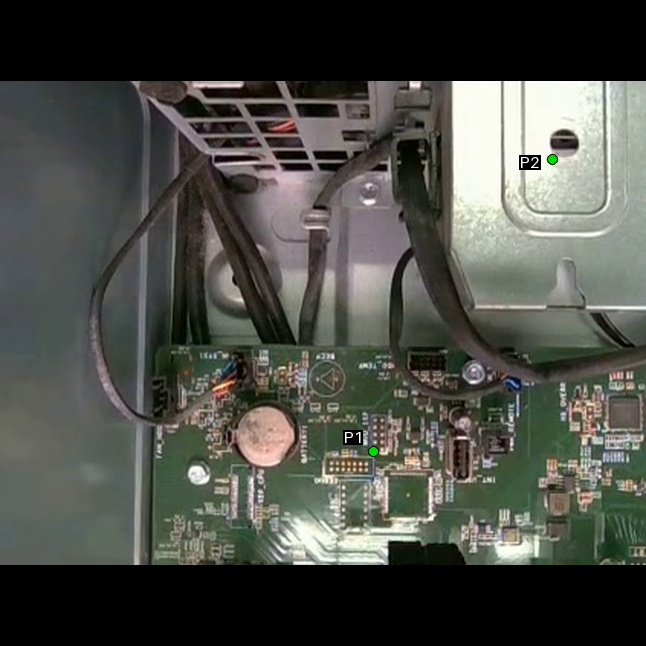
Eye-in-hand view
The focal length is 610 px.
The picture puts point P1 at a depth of two hundred eight millimetres.
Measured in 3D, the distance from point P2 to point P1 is one hundred nineteen millimetres.
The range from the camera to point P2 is one hundred twenty-four millimetres.
